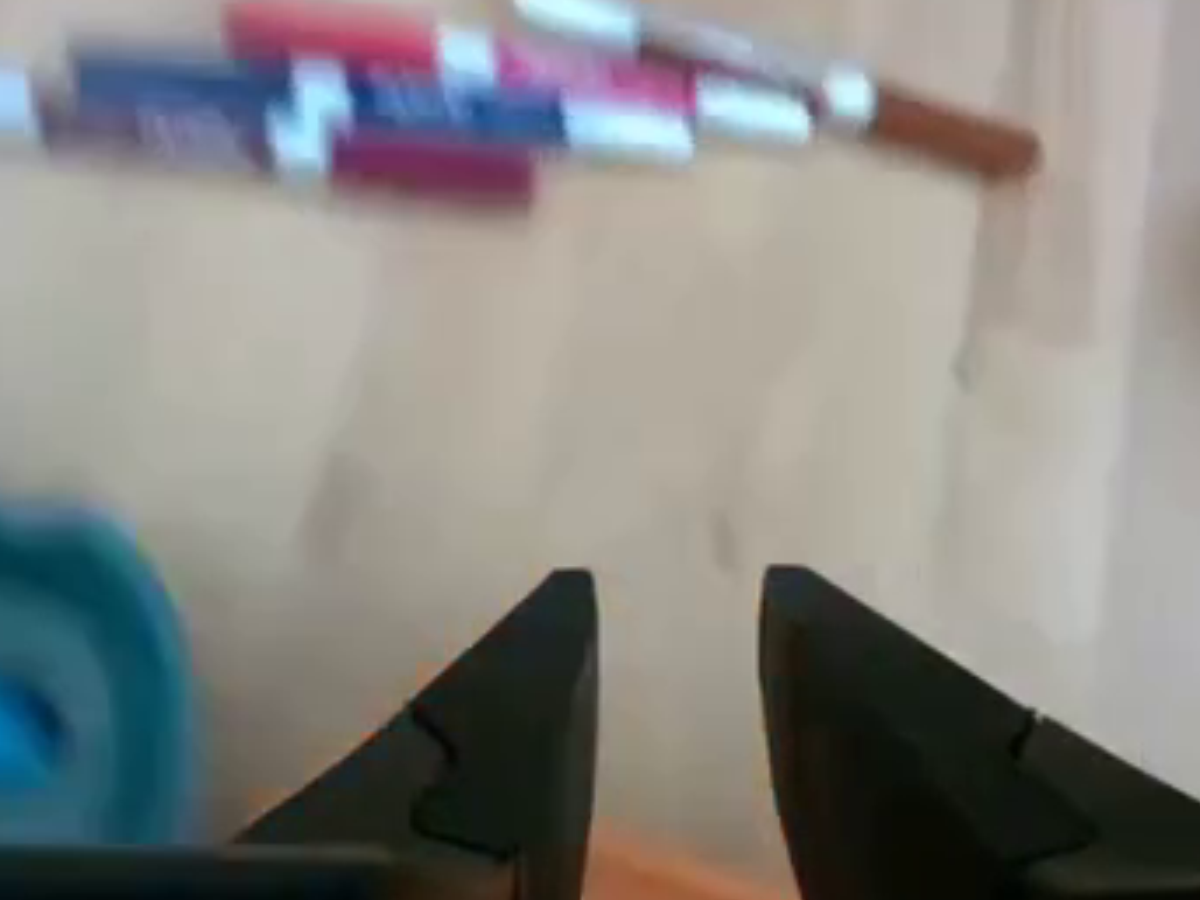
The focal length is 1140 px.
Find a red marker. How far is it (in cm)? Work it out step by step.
Position in the image: (274, 26)
Opposite edges: (227, 17), (810, 114)
Apparent size = √((810 - 227)² + (114 - 17)²) = 591 px
Physical size ≈ 14.2 cm
Depth = focal length · physical size / apparent size = 1140 · 14.2 / 591 = 27.4 cm
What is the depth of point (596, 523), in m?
0.26
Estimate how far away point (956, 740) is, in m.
0.07
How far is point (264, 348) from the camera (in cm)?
24.8
